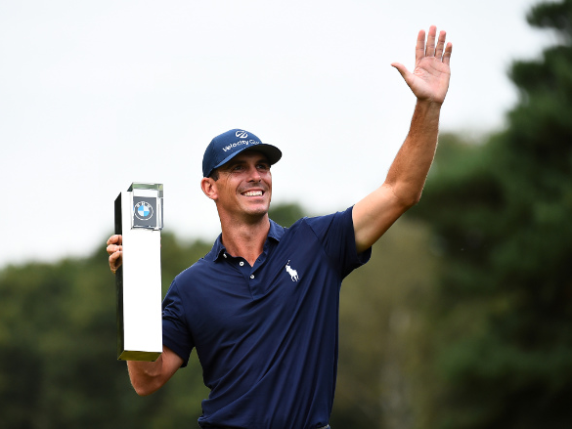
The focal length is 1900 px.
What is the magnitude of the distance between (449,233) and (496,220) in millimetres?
9171

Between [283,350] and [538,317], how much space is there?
167ft

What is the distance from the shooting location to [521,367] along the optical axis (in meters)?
56.6

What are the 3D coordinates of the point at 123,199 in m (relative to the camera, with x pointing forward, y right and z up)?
(10.39, -0.89, 0.08)

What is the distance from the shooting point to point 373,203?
36.3 feet

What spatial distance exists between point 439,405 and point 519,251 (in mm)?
12183

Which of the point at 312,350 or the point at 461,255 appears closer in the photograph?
the point at 312,350

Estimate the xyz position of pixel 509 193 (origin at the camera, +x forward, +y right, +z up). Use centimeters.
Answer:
(6192, 731, 70)

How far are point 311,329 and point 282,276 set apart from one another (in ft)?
1.65

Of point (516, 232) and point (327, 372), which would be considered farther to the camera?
point (516, 232)

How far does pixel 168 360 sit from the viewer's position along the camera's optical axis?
1164 centimetres

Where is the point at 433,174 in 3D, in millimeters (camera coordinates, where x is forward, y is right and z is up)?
(70471, 5484, 1489)

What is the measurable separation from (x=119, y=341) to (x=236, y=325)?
109cm

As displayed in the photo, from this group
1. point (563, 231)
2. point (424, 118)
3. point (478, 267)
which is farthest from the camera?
point (478, 267)

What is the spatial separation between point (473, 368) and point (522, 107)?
9163mm

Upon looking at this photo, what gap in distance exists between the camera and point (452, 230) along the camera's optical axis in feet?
238

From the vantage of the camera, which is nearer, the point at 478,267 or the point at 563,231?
the point at 563,231

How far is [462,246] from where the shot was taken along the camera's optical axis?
2787 inches

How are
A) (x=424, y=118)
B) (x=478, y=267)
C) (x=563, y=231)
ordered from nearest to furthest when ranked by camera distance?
(x=424, y=118) < (x=563, y=231) < (x=478, y=267)

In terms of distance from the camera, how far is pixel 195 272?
11.9 meters

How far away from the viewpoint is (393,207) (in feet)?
36.0

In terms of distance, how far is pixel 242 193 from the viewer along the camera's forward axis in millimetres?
11913

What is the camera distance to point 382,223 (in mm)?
11082
